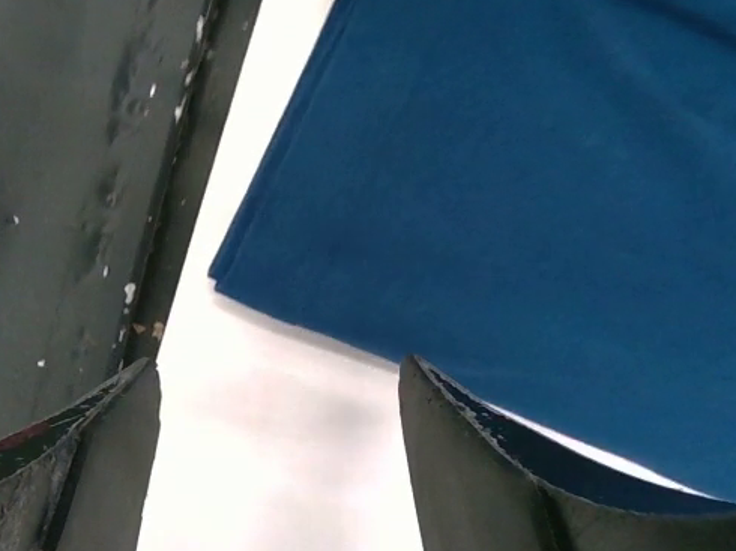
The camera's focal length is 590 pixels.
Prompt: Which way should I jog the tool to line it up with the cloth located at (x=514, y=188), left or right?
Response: Right

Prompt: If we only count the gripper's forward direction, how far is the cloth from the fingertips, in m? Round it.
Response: 0.06 m

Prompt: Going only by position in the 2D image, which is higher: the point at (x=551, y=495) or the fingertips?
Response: The fingertips

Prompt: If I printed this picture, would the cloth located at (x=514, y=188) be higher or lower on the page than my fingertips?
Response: Higher

